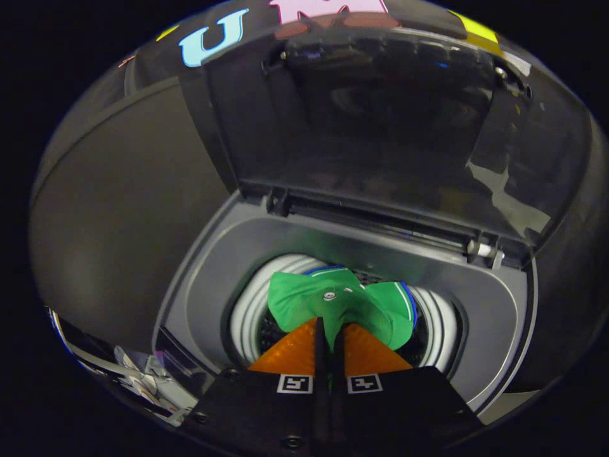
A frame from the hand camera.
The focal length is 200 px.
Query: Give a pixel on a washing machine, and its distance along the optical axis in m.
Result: <200, 285>, 0.211 metres
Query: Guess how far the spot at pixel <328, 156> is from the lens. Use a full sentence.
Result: In camera coordinates, the spot at pixel <328, 156> has a depth of 0.200 metres.
